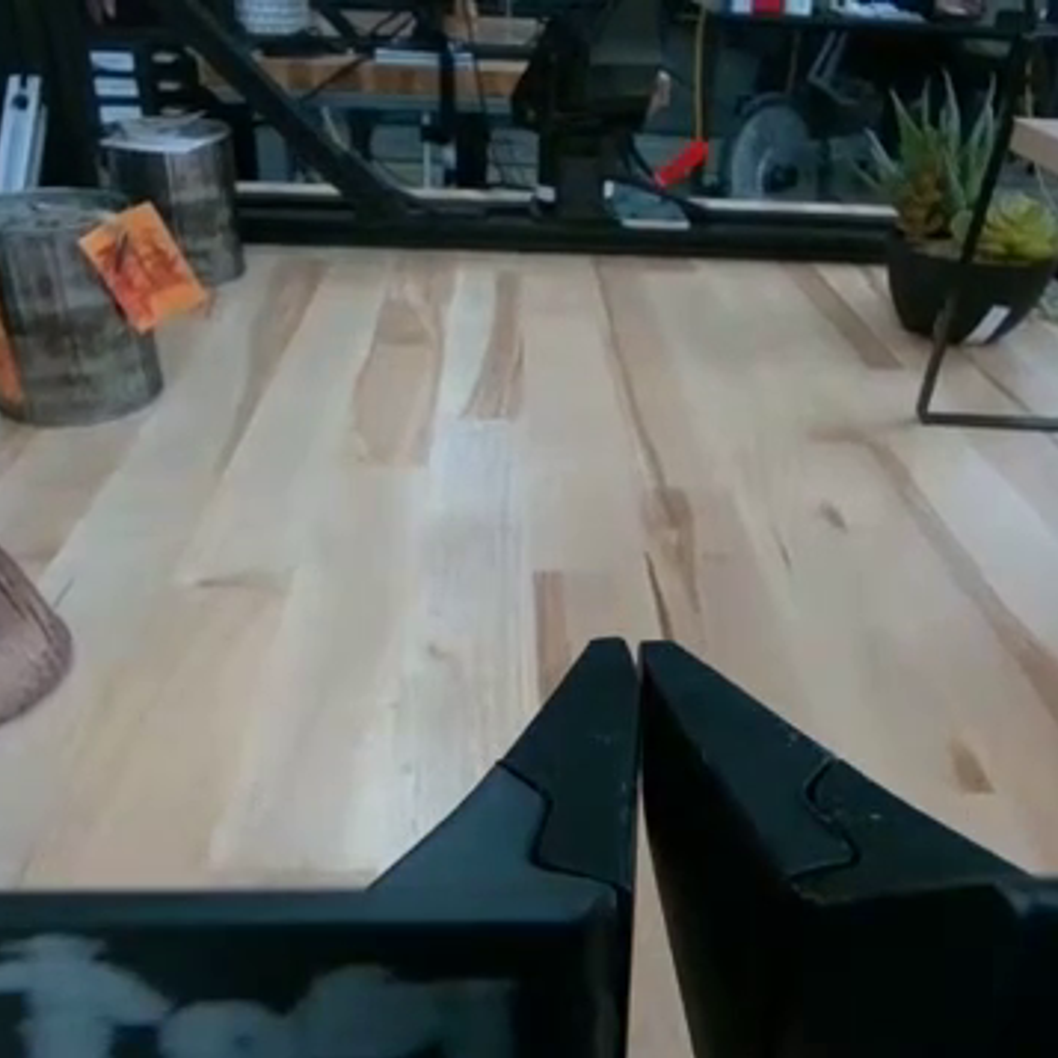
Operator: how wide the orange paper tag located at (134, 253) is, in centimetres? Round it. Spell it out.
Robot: Three centimetres
